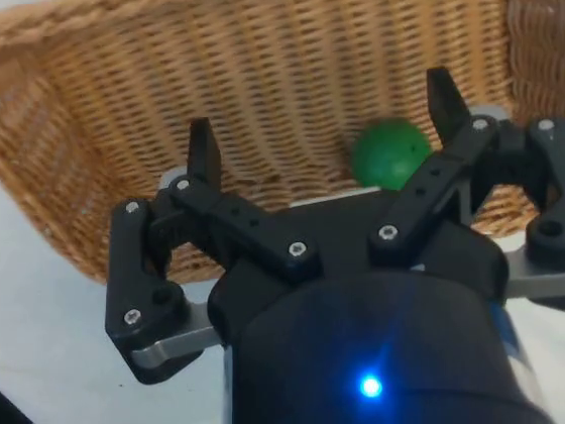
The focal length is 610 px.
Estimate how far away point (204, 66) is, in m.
0.33
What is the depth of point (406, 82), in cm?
32.9
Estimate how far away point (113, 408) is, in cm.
60.9
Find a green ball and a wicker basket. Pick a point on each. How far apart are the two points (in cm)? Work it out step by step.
Green ball: pixel (389, 150), depth ≈ 32.2 cm
Wicker basket: pixel (291, 40), depth ≈ 31.6 cm
Offset across the image ≈ 7.7 cm
Depth offset = 32.2 - 31.6 = 0.6 cm
Straight-line distance = √(offset across the image² + depth offset²) = √(7.7² + 0.6²) = 7.7 cm
